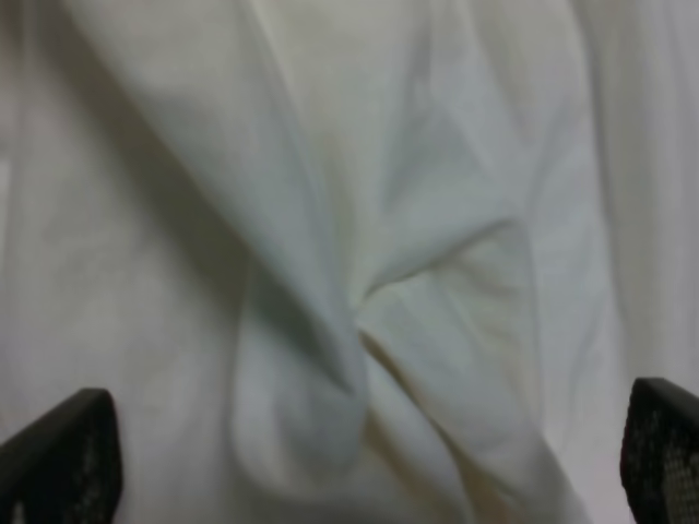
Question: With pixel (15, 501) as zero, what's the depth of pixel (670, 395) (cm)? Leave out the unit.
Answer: 2.5

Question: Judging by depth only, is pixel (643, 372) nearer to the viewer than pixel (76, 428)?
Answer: Nope

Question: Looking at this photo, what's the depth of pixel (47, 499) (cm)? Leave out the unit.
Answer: 9.2

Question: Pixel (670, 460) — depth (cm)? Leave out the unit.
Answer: 10.7

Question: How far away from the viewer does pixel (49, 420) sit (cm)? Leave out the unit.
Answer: 10.1

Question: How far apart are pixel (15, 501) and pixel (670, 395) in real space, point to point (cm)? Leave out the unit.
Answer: 9.8

